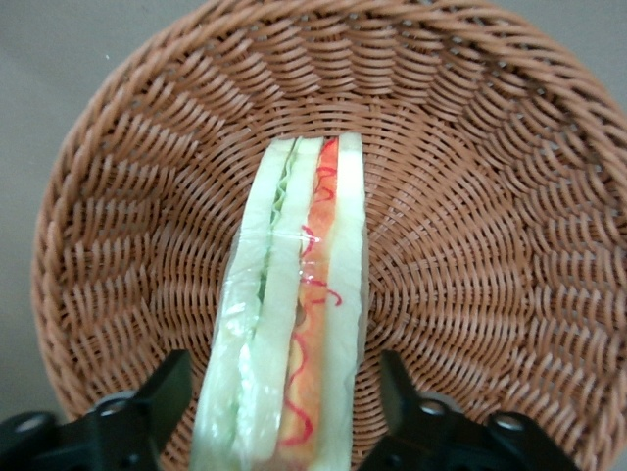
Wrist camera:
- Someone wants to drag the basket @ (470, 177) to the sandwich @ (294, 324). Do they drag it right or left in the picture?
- left
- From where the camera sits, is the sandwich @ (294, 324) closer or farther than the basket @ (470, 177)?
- closer
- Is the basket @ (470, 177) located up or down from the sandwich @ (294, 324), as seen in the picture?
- up
